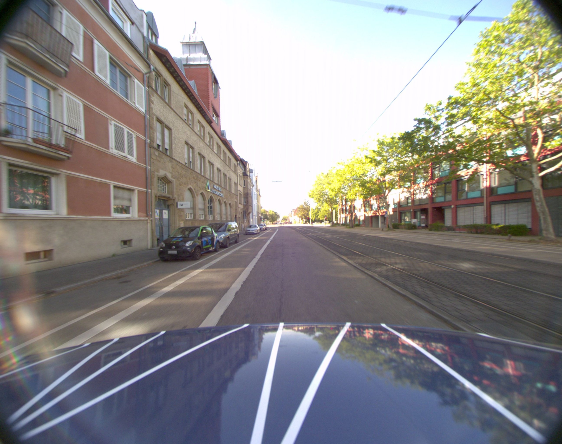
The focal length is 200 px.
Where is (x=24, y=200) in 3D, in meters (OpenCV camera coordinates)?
(-8.79, -0.81, 6.75)

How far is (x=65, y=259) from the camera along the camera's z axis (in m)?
7.42

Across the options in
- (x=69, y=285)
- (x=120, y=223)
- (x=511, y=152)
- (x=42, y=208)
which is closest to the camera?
(x=69, y=285)

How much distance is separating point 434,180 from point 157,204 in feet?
106

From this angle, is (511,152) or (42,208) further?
(511,152)

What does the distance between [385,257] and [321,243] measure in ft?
19.5

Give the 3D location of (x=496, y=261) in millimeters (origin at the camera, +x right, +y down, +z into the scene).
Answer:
(7696, 1334, 7089)

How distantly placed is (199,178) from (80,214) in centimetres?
1228

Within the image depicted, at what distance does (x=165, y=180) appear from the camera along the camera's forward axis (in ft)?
46.2

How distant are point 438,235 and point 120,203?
26.8 meters

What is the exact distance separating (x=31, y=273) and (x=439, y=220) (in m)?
36.0

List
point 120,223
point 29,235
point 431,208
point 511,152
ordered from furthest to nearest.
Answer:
point 431,208
point 511,152
point 120,223
point 29,235

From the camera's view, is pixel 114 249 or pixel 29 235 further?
pixel 114 249

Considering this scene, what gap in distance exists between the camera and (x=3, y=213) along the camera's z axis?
5.81 m

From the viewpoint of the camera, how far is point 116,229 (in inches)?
381

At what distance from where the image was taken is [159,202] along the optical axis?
45.4 feet

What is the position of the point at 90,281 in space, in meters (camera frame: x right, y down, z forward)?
(-5.87, 1.76, 6.04)

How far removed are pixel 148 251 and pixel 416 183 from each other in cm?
3520

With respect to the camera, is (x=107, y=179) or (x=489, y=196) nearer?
(x=107, y=179)

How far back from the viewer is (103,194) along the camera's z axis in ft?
29.7

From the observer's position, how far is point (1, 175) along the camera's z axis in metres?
5.75

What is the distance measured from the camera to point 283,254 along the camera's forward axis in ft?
33.4

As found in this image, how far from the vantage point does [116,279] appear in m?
6.56
